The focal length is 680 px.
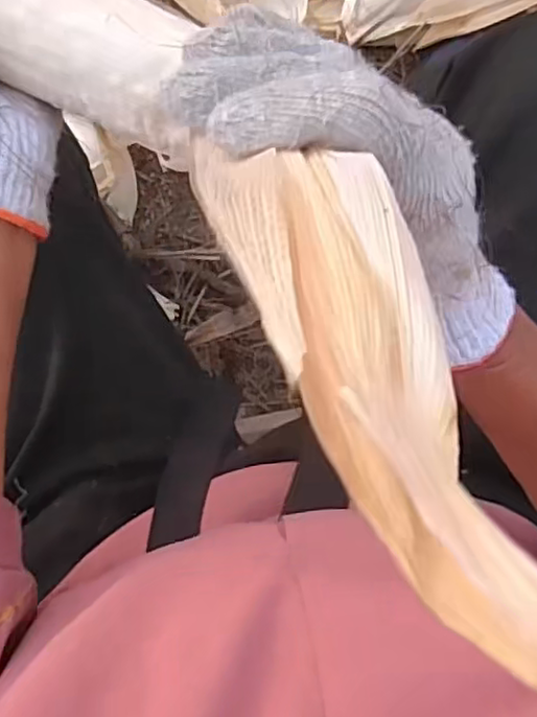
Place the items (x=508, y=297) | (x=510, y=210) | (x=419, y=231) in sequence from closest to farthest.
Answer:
(x=419, y=231) → (x=508, y=297) → (x=510, y=210)

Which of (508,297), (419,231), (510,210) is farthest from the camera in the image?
(510,210)

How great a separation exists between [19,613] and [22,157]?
19.2cm

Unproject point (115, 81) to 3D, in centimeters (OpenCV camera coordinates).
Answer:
(-6.1, -11.1, 25.9)

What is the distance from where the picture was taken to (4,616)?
290 mm

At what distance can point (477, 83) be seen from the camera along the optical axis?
16.83 inches

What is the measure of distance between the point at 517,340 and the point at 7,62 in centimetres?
23.5

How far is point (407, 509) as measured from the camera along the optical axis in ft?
0.388

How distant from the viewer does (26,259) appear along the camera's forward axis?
28.4 cm

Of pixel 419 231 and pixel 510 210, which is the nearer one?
pixel 419 231

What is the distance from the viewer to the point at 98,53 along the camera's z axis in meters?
0.254

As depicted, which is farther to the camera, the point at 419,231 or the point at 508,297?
the point at 508,297

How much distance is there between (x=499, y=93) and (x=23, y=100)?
27.8 cm

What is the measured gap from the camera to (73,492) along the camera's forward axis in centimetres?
40.6

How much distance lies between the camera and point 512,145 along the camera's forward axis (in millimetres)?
394

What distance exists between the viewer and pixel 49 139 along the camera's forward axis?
284mm

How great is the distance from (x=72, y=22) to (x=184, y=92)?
0.273 ft

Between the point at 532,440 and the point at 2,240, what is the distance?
22.9 cm

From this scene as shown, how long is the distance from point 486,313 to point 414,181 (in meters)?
0.073

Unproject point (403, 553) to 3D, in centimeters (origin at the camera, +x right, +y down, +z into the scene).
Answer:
(2.1, 3.1, 11.6)

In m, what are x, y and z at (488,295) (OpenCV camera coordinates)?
(0.081, -0.024, 0.259)

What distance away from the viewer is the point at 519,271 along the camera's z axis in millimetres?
407
